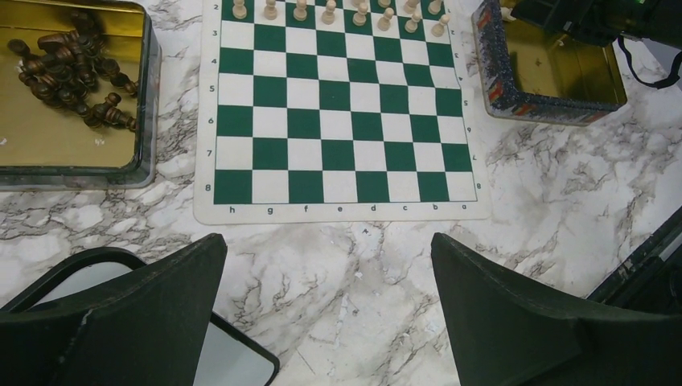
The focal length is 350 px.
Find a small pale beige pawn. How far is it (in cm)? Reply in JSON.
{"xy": [384, 22], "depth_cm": 44.6}
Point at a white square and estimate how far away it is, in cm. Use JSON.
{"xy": [233, 146], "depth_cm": 36.6}
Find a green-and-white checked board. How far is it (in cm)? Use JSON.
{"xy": [334, 142], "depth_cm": 39.4}
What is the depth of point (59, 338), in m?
0.062
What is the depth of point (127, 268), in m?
0.160
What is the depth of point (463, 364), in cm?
11.1
